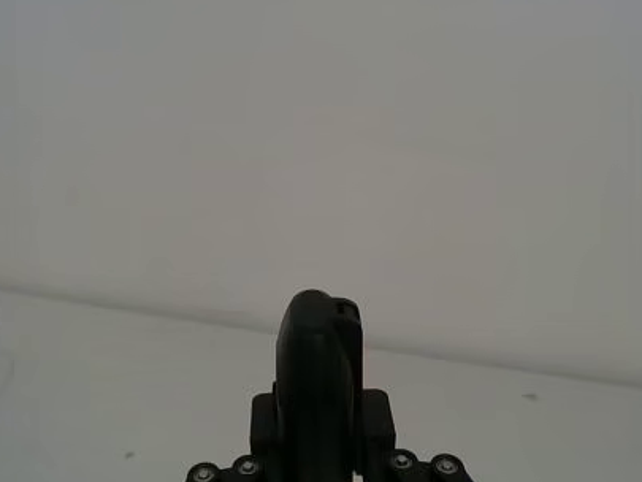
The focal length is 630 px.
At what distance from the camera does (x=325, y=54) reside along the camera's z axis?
432 mm

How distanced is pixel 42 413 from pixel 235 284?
0.191m

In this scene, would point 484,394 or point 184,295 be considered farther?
point 184,295

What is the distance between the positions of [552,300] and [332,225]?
172 millimetres

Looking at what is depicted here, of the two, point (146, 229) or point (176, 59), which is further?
point (146, 229)

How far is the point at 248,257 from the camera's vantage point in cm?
50.8

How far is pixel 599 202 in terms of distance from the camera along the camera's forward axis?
1.400 ft

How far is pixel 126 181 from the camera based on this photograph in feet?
1.668

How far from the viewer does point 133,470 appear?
0.336 metres

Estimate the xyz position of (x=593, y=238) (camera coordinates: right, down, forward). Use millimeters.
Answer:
(188, -1, 437)

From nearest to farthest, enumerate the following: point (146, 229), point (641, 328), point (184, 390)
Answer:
point (184, 390)
point (641, 328)
point (146, 229)

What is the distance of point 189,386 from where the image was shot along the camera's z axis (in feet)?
1.364

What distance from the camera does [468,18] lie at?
1.324 ft

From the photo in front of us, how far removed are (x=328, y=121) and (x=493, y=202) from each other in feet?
0.424

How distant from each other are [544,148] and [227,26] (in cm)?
23.1

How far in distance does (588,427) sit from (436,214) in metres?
0.174

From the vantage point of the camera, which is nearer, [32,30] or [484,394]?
[484,394]

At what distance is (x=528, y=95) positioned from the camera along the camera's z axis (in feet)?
1.354

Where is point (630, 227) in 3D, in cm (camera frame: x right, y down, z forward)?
(20.8, -0.9, 42.8)

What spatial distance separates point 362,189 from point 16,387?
0.276 m

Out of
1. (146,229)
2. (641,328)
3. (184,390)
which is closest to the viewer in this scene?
(184,390)

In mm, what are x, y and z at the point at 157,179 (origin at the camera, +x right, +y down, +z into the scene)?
(-132, -49, 501)

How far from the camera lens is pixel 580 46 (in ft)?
1.294
